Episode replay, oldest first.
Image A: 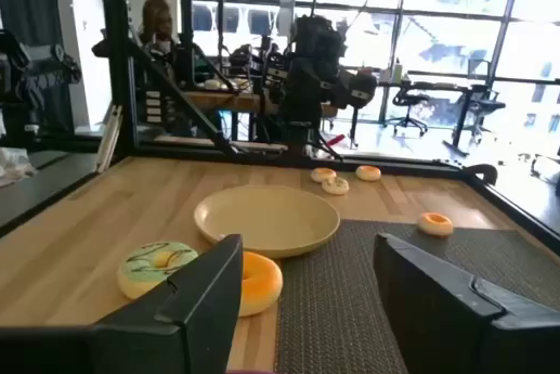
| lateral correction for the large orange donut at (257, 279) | left |
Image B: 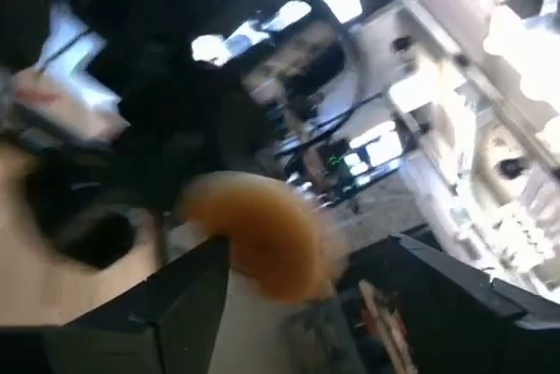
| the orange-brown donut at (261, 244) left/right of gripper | left |
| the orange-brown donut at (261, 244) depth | 11 cm |
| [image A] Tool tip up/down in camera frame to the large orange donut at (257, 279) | down |
